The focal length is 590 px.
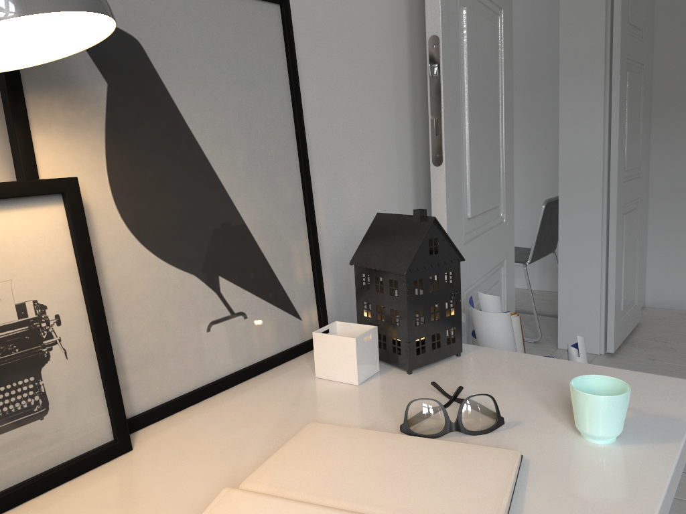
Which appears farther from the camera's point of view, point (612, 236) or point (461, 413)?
point (612, 236)

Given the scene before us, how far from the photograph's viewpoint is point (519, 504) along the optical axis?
0.57 m

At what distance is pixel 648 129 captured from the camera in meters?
3.72

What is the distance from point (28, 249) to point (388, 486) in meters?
0.46

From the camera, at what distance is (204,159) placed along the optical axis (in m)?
0.88

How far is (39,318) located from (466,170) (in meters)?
1.04

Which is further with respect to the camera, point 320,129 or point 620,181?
point 620,181

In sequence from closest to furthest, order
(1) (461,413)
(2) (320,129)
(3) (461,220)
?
(1) (461,413) < (2) (320,129) < (3) (461,220)

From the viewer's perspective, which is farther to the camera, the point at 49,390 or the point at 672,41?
the point at 672,41

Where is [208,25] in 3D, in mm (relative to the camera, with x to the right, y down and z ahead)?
(-200, -342, 884)

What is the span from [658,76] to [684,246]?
108 cm

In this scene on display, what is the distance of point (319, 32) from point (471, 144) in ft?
1.58

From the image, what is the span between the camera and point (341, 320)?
4.19 feet

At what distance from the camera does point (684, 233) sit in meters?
3.76

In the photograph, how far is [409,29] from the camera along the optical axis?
4.67ft

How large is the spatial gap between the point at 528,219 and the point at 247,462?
4.09 meters

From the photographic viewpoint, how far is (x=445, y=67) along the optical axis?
4.11 feet

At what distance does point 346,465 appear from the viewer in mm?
630

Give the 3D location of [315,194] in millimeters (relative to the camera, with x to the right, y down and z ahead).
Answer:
(-55, -120, 1181)

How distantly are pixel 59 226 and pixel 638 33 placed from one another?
3.24m

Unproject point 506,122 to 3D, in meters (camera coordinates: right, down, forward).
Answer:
(0.48, -0.39, 1.75)

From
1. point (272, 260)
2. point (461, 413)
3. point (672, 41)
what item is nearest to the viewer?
point (461, 413)

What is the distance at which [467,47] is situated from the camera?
139 centimetres
